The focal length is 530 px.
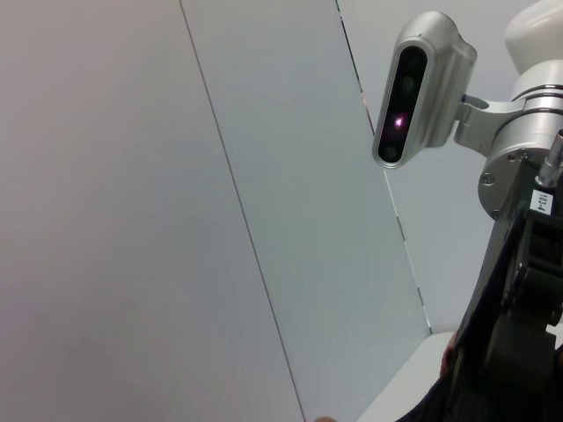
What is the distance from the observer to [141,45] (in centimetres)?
54.4

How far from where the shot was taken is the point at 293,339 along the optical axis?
676 millimetres

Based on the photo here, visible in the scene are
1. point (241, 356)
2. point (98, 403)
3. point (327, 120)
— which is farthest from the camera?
point (327, 120)

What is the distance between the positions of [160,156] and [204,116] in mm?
87

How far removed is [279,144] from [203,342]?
28.9 cm

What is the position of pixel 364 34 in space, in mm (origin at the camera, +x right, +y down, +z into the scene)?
(147, -295, 889)

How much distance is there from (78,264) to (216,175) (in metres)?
0.201

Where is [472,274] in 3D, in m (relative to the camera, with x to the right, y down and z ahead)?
(0.332, 0.103, 0.908)

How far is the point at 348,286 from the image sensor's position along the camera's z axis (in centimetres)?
80.1

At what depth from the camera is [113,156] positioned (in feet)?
1.634

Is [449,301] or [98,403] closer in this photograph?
[98,403]

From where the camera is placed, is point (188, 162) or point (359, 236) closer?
point (188, 162)

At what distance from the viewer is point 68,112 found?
0.467 m

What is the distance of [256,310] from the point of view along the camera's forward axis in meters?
0.626

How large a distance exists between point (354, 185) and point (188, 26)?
0.380 meters

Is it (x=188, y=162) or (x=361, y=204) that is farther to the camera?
(x=361, y=204)

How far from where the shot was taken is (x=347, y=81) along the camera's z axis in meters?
0.894

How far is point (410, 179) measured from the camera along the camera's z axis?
0.932 meters

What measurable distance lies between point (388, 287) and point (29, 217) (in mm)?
616

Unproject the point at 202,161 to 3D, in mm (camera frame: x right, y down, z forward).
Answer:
(-81, -58, 592)

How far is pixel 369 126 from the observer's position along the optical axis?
935 millimetres

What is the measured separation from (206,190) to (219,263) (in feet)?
0.268

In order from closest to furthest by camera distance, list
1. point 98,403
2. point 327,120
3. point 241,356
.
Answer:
point 98,403 < point 241,356 < point 327,120
